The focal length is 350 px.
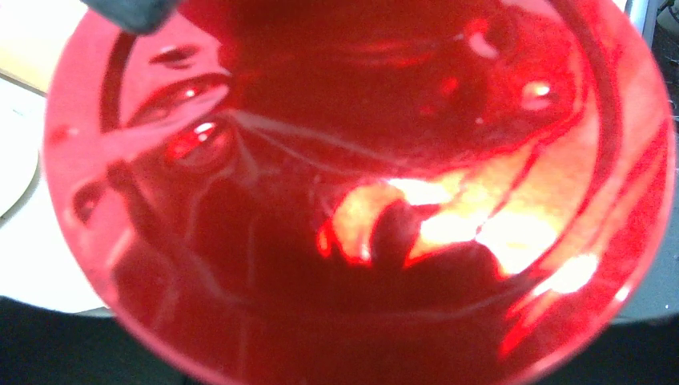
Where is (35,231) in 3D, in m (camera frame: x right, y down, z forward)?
(-0.134, 0.017, 0.148)

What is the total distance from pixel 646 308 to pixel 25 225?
265 mm

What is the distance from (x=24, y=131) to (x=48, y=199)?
0.159ft

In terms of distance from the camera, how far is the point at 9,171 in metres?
0.141

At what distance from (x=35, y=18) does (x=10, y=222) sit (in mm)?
129

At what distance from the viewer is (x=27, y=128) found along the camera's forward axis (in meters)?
0.173

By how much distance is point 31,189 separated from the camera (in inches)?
6.10

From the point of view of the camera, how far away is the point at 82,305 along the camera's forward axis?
0.445 feet

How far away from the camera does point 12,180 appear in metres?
0.144

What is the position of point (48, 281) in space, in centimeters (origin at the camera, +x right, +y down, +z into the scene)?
(-12.1, 3.6, 13.9)

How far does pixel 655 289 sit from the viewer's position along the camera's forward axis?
0.484 ft

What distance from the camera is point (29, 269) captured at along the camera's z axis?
0.462 ft

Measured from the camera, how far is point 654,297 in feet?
0.475

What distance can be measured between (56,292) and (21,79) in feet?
0.408

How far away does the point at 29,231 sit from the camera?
0.148 meters

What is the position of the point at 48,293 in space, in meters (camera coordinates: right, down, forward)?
(-0.119, 0.040, 0.137)
